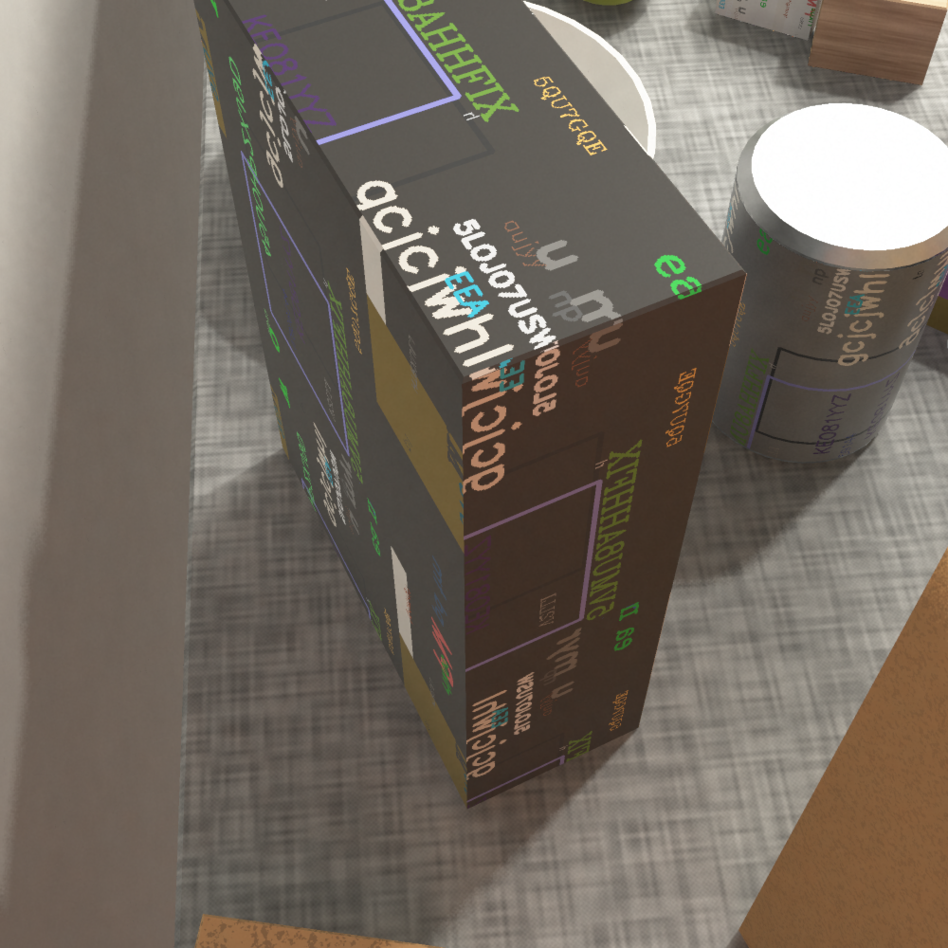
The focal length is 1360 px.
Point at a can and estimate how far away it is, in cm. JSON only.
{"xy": [830, 277], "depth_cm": 41.7}
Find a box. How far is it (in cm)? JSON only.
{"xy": [476, 353], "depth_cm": 25.2}
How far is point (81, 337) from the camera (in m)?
0.827
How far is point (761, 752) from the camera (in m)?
0.436
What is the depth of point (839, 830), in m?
0.309
